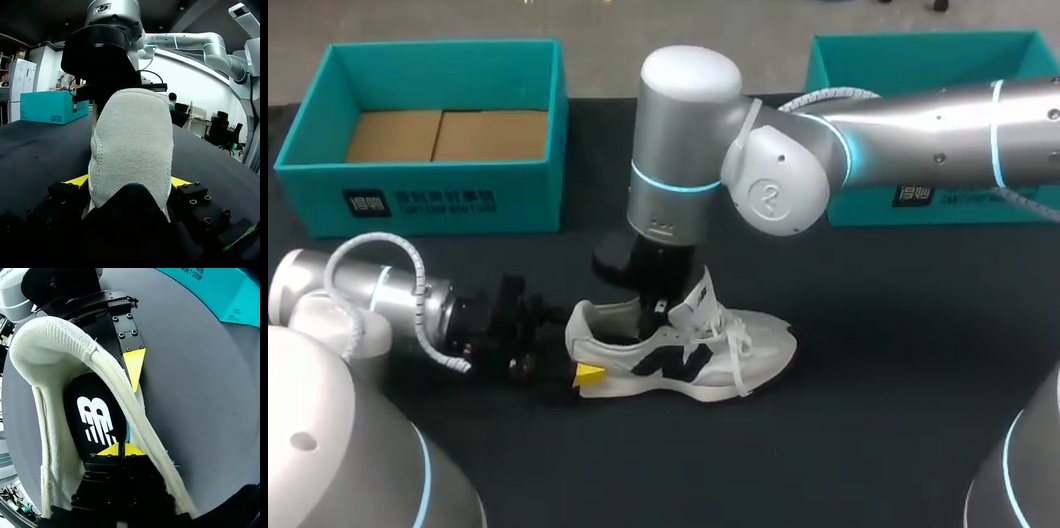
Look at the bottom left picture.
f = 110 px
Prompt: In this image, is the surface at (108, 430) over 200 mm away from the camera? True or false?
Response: False

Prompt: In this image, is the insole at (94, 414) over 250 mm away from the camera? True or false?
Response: False

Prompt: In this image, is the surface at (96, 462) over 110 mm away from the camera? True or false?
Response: False

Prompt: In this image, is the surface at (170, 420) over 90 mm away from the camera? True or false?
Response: True

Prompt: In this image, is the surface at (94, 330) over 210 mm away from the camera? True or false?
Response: False

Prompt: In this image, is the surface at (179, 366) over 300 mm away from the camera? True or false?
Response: False

